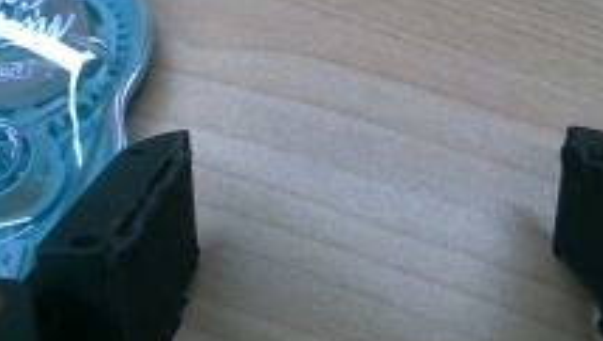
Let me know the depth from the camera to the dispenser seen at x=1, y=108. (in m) The dispenser seen at x=1, y=108 sits about 0.111 m away.
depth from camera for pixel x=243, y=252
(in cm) Around 11.1 cm.
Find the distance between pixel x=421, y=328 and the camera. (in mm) Estimated at 104 mm.
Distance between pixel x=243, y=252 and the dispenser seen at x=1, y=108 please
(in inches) Estimated: 2.0 in.
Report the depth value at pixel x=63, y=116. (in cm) The depth is 11.1 cm.
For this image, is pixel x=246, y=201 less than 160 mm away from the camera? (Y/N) Y
